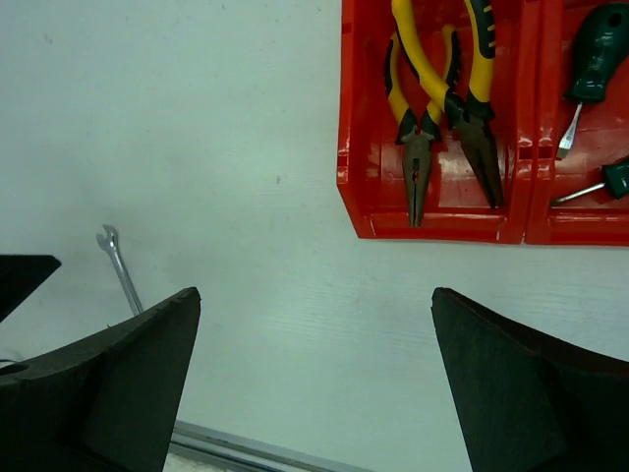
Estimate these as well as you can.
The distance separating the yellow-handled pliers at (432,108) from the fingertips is 198 mm.
